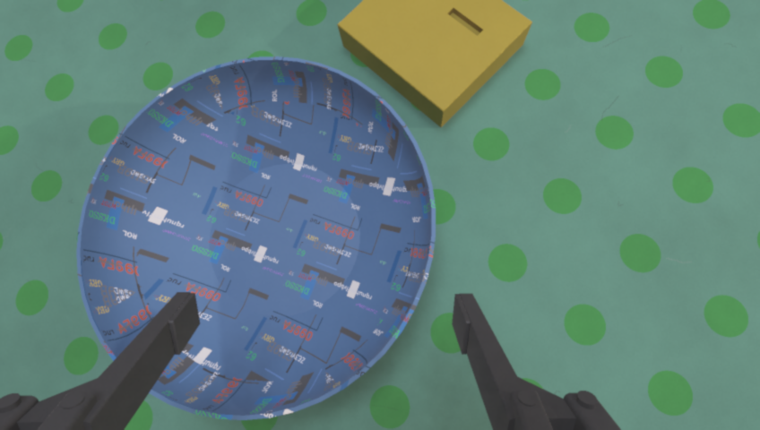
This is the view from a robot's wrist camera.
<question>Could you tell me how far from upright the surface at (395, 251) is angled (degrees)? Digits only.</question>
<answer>53</answer>
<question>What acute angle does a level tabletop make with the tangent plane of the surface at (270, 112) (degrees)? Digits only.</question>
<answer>44</answer>
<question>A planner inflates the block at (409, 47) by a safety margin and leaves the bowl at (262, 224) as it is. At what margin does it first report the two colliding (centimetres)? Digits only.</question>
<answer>3</answer>
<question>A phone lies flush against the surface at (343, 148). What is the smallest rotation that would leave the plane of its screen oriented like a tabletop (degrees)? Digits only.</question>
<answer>34</answer>
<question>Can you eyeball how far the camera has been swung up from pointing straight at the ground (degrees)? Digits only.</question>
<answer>14</answer>
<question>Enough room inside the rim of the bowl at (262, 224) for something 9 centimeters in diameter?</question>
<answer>Yes</answer>
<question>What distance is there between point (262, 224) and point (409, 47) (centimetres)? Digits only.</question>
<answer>14</answer>
